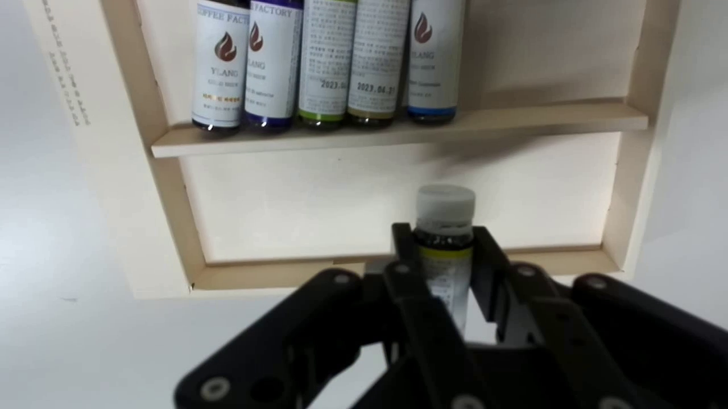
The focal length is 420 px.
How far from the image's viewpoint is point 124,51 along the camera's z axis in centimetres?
19.6

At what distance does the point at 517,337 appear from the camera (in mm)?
117

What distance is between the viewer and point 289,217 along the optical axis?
248 millimetres

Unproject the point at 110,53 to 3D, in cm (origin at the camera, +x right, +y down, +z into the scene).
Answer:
(-11.7, -7.0, 19.1)

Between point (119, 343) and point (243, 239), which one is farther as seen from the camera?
point (119, 343)

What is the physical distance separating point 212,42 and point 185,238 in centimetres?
11.2

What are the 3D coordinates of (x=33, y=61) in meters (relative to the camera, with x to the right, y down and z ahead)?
(-0.174, -0.076, 0.219)

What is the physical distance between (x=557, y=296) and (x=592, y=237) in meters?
0.150

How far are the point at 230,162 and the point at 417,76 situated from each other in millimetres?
114

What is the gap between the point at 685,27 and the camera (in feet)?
0.592

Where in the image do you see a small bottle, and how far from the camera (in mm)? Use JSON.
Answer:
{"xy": [447, 205], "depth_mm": 154}

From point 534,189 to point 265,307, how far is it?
0.185 m

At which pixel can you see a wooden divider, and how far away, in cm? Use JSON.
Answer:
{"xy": [512, 126], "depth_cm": 20.0}

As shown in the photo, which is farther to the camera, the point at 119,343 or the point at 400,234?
the point at 119,343

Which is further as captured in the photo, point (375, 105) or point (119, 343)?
point (119, 343)

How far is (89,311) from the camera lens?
0.943ft

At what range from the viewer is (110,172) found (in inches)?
8.48

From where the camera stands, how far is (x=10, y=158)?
0.242m

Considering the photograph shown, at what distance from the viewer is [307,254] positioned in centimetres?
25.9
